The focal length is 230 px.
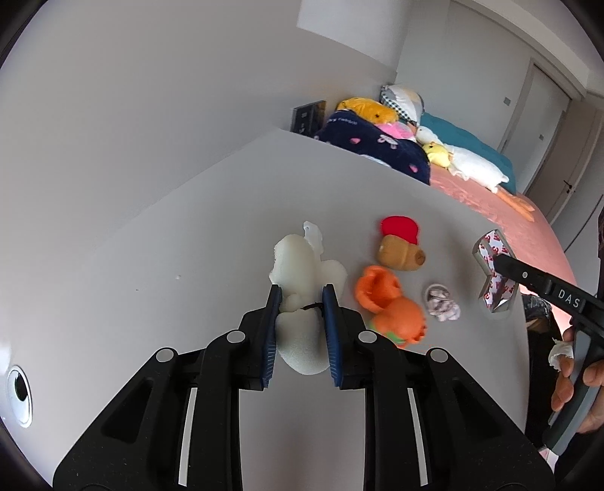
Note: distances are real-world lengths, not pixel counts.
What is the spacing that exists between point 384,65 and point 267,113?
4.509ft

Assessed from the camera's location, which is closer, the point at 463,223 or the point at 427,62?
the point at 463,223

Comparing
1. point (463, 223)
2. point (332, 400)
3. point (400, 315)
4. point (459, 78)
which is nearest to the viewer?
point (332, 400)

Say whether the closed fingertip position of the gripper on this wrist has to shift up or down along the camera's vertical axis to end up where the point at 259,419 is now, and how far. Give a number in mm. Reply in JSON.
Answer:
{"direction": "down", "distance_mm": 79}

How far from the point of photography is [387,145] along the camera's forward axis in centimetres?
47.2

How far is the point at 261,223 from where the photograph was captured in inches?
9.33

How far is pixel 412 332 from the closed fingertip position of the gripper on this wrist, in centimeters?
8.8

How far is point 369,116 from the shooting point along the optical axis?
61.4 centimetres

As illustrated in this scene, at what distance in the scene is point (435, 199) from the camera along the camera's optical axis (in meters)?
0.342

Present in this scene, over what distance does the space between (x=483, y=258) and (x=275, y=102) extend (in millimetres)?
398

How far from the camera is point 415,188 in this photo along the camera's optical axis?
354mm

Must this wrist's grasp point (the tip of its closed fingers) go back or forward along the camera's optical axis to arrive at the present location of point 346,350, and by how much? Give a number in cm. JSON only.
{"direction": "back", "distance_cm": 5.7}

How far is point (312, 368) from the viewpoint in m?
0.101

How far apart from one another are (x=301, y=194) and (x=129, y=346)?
0.244 metres

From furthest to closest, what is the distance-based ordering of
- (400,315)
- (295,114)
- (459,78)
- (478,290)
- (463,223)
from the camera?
(459,78), (295,114), (463,223), (478,290), (400,315)

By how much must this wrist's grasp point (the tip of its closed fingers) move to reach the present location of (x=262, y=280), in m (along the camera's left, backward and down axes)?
(0.034, -0.060, -0.002)

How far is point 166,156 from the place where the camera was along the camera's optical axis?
0.218m

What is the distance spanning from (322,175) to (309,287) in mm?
241

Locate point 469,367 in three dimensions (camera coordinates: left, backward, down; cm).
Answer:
(-15.5, -15.2, 11.8)

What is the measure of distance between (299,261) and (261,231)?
4.61 inches

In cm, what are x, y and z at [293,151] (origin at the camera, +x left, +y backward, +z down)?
(1.7, -36.4, -14.9)

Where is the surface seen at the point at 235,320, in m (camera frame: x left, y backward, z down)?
(0.051, -0.162, 0.059)

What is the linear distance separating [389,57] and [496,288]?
6.027ft

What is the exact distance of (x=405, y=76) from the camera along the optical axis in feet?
6.569

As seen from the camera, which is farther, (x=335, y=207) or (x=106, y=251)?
(x=335, y=207)

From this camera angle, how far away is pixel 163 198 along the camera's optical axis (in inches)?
9.43
